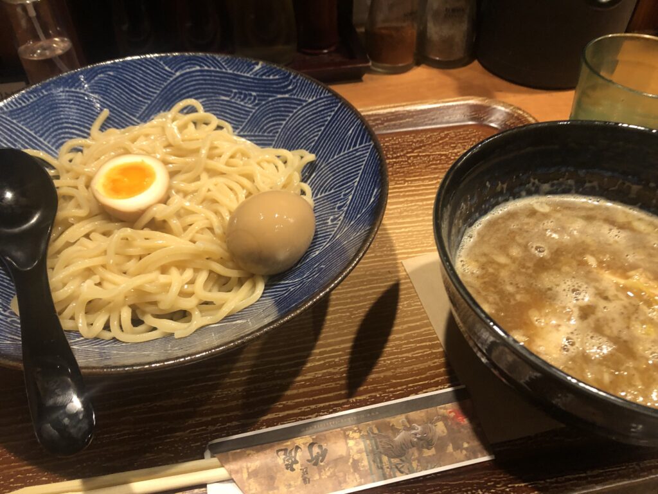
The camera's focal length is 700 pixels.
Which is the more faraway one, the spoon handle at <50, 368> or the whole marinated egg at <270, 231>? whole marinated egg
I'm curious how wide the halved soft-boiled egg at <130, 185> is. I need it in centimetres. 4.0
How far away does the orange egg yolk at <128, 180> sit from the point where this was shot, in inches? 17.4
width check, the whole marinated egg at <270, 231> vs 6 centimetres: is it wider Nope.
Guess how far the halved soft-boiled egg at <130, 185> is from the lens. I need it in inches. 17.3
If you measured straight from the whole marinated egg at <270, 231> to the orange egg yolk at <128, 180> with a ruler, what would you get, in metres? 0.118
